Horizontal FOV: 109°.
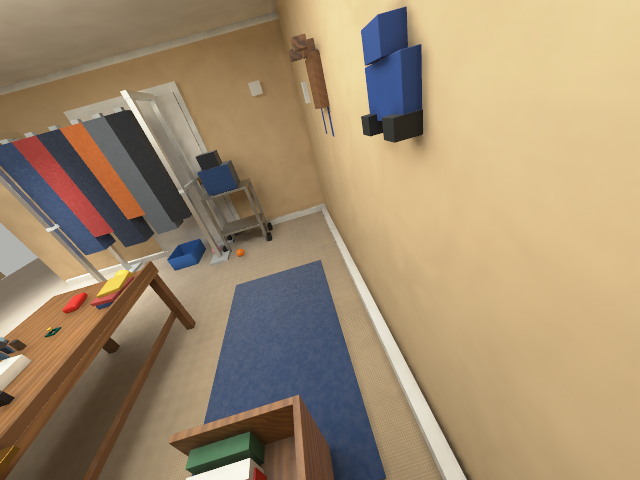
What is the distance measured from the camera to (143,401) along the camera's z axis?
5.782 feet

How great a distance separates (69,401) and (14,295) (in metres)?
3.994

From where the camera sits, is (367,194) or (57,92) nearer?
(367,194)

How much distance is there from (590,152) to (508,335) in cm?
40.5

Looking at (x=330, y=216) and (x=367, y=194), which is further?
(x=330, y=216)

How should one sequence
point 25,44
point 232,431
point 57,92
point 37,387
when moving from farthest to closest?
point 57,92 → point 25,44 → point 37,387 → point 232,431

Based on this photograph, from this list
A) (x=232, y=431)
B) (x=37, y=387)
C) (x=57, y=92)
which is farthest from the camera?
(x=57, y=92)

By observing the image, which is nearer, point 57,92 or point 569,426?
point 569,426

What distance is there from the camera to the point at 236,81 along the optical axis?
2.995 m

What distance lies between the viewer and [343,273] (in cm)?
245.5

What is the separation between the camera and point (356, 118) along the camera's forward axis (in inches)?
42.51

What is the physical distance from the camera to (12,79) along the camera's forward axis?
2.558 meters

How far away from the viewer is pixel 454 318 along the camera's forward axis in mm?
726

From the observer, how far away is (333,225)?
3228 millimetres

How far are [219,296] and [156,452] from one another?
138.1 cm

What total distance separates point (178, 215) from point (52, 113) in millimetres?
1910

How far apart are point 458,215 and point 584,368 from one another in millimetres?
338

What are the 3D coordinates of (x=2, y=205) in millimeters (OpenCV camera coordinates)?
(-4473, -486, 3232)

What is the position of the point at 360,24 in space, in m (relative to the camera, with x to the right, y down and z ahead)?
(0.135, -0.719, 0.765)

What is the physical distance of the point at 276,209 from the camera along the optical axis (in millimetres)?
3921

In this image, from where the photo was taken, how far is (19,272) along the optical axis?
5.101 meters

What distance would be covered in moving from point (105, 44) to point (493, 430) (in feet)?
13.561

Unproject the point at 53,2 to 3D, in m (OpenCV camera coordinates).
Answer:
(-1.853, -1.651, 1.595)
